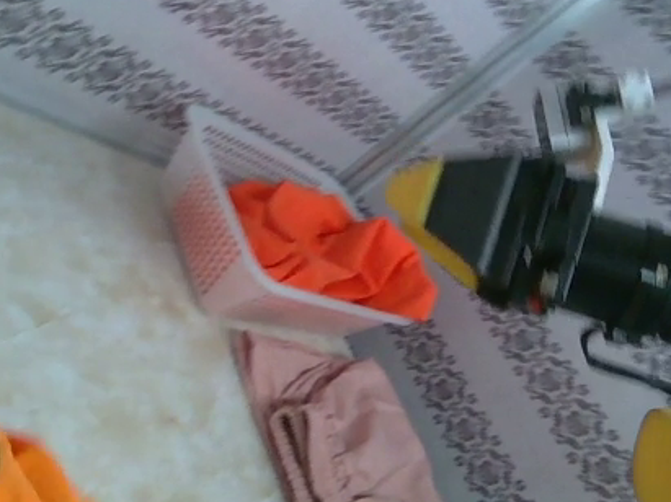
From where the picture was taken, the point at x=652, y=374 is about 78 centimetres away.
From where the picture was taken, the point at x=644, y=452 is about 10 centimetres away.
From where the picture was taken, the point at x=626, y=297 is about 32 centimetres away.
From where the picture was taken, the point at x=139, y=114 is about 77 centimetres away.
